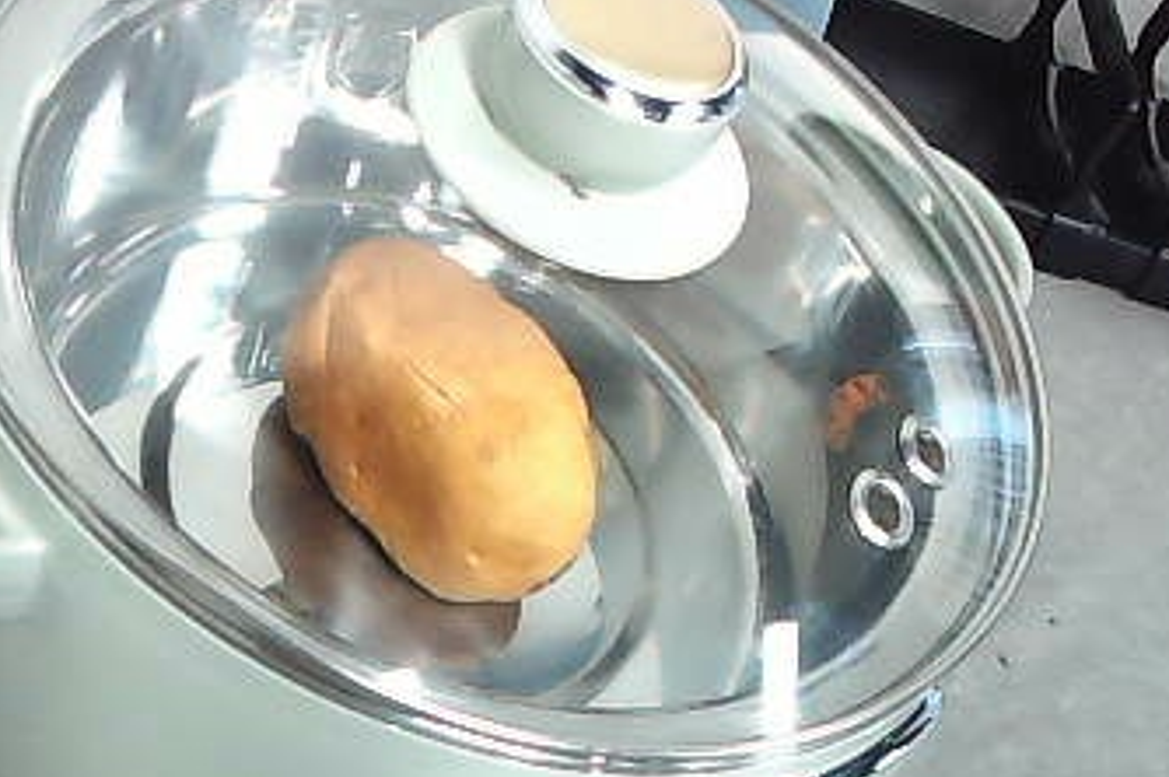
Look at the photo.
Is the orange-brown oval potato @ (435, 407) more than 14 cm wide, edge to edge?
No.
